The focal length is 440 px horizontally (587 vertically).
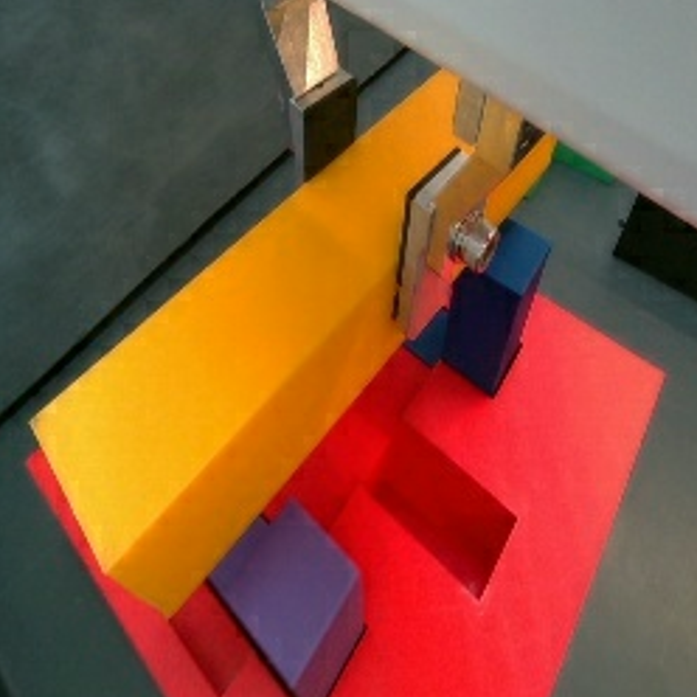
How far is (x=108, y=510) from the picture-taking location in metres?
0.089

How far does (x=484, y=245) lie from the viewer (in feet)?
0.345

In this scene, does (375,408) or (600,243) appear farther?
(600,243)

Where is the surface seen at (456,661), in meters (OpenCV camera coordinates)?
(0.041, 0.090, 0.168)

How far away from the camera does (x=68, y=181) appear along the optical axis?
12.28 inches

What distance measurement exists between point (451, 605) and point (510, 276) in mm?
104

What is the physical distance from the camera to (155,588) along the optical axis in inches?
3.93

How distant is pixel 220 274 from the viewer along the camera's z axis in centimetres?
11.8

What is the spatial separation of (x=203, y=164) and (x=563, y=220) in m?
0.299

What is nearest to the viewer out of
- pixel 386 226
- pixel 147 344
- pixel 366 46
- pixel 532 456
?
pixel 147 344

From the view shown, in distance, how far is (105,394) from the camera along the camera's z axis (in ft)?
0.330

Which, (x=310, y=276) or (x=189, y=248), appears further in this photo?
(x=189, y=248)

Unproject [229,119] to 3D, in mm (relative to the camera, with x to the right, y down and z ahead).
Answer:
(-104, -149, 379)

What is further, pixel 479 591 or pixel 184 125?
pixel 184 125

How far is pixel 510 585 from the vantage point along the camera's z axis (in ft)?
0.591

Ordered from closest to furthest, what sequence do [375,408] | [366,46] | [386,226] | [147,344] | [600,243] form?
[147,344] < [386,226] < [375,408] < [600,243] < [366,46]

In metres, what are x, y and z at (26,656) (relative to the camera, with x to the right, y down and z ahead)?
(-0.166, 0.119, 0.222)

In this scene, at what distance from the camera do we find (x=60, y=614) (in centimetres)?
23.1

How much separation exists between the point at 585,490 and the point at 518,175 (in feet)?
0.358

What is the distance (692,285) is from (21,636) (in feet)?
1.469

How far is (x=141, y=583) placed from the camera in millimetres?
95

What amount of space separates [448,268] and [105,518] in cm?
10.1

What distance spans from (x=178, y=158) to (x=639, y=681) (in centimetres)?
39.0
